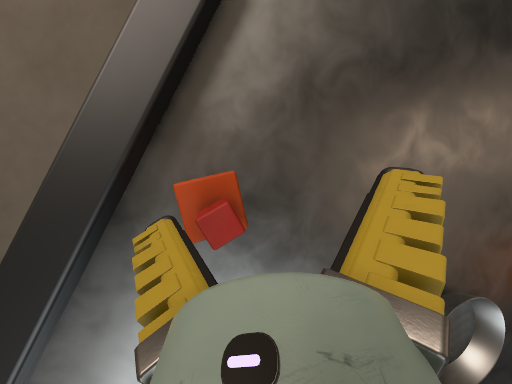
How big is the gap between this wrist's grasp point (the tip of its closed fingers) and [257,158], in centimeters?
14.0

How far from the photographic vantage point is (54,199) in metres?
0.168

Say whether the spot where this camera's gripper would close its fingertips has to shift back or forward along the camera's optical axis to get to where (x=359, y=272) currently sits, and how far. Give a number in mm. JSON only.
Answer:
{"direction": "back", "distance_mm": 60}

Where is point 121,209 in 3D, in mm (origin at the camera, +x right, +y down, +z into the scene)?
(-148, 19, 216)

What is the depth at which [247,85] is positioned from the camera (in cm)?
23.5

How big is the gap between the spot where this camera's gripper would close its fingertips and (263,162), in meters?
0.140

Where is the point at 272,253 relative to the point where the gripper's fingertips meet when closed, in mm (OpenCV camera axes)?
(12, 68, 144)

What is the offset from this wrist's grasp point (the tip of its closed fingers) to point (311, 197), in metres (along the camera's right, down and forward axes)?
(0.065, -0.006, 0.149)

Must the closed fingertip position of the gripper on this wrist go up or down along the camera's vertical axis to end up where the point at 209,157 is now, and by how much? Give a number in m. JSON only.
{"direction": "up", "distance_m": 0.054}

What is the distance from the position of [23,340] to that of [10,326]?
1.6cm

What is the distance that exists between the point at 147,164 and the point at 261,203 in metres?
0.139

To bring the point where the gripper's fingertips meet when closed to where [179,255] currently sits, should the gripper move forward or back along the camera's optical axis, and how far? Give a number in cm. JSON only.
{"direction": "back", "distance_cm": 3.3}

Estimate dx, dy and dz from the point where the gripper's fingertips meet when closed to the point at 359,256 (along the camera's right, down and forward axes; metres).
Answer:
(0.022, 0.007, -0.056)

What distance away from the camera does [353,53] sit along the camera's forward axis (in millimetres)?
262

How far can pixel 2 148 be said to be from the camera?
2.821 ft

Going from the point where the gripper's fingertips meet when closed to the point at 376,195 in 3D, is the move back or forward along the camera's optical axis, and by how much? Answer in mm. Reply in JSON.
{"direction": "back", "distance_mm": 33}

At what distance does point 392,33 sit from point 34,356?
561 mm

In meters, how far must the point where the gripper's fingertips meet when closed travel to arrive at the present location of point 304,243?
0.173

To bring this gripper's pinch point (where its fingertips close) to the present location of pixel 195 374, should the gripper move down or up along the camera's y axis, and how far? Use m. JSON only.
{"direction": "down", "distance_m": 0.018}

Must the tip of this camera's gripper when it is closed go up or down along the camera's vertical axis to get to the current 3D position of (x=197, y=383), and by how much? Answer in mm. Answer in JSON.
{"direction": "down", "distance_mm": 18}
